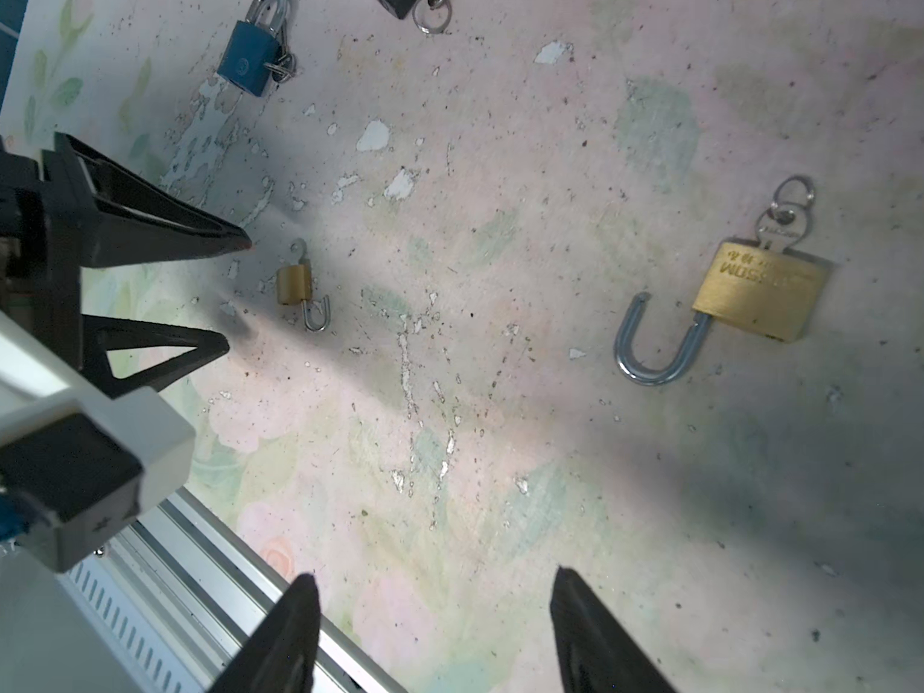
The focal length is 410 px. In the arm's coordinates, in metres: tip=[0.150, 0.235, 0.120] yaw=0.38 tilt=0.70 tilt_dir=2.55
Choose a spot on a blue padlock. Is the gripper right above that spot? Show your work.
Blue padlock: pixel (257, 57)
Spot straight below the gripper: (525, 495)
Gap right in the image: about -0.159 m
Gap up in the image: about 0.248 m
Image right, in the arm's axes = (cos(yaw), sin(yaw)) = (cos(0.38), sin(0.38)) = (0.929, 0.371)
Image up, in the arm's axes = (-sin(yaw), cos(yaw)) = (-0.371, 0.929)
Move = gap right * image right + gap up * image up = -0.159 * (0.929, 0.371) + 0.248 * (-0.371, 0.929) = (-0.240, 0.171) m
New position = tip + move = (0.150, 0.235) + (-0.240, 0.171) = (-0.090, 0.406) m
Length of the move = sqrt((-0.240)^2 + 0.171^2) = 0.295 m
Lined up (within 0.02 m)? 0.295 >= 0.02, so no
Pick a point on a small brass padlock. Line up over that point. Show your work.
Small brass padlock: pixel (760, 291)
Spot straight below the gripper: (525, 495)
Gap right in the image: about 0.091 m
Gap up in the image: about 0.079 m
Image right, in the arm's axes = (cos(yaw), sin(yaw)) = (cos(0.38), sin(0.38)) = (0.929, 0.371)
Image up, in the arm's axes = (-sin(yaw), cos(yaw)) = (-0.371, 0.929)
Move = gap right * image right + gap up * image up = 0.091 * (0.929, 0.371) + 0.079 * (-0.371, 0.929) = (0.055, 0.107) m
New position = tip + move = (0.150, 0.235) + (0.055, 0.107) = (0.205, 0.342) m
Length of the move = sqrt(0.055^2 + 0.107^2) = 0.120 m
Lined up before moving (within 0.02 m)? 0.120 >= 0.02, so no
